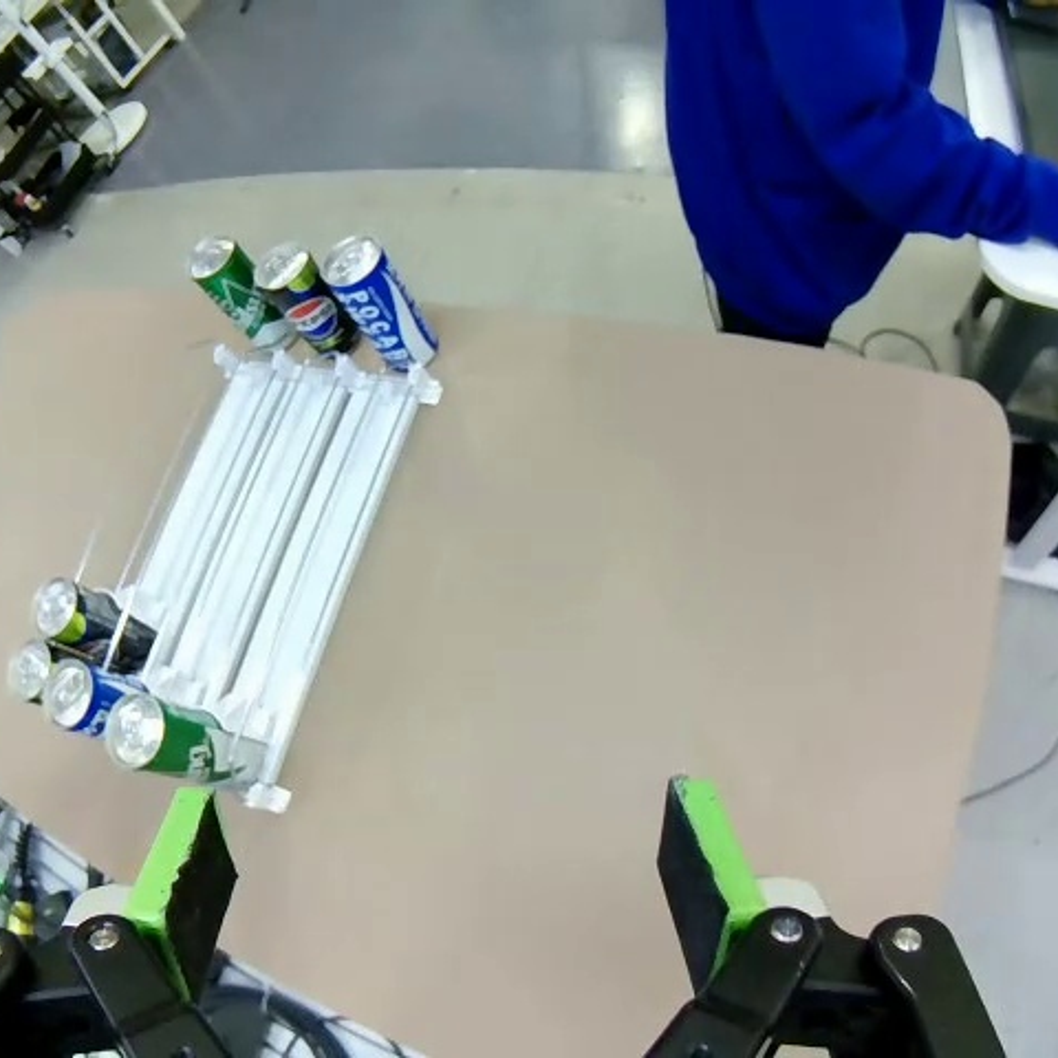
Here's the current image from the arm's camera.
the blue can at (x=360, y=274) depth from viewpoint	59.1 cm.
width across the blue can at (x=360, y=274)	4.6 cm.
